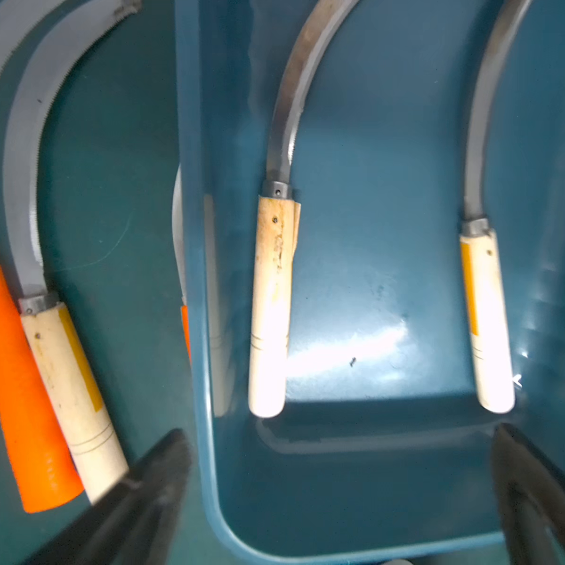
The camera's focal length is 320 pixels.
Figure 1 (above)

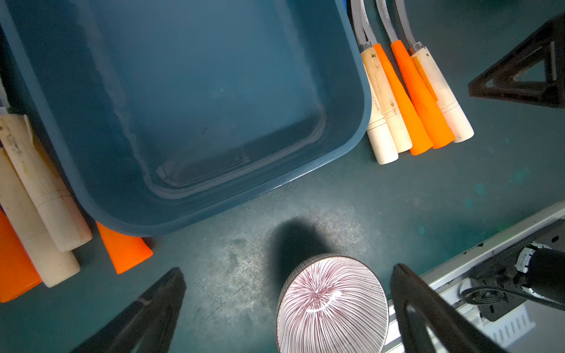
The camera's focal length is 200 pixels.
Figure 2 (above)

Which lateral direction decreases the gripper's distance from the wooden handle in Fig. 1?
left
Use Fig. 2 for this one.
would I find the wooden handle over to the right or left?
right
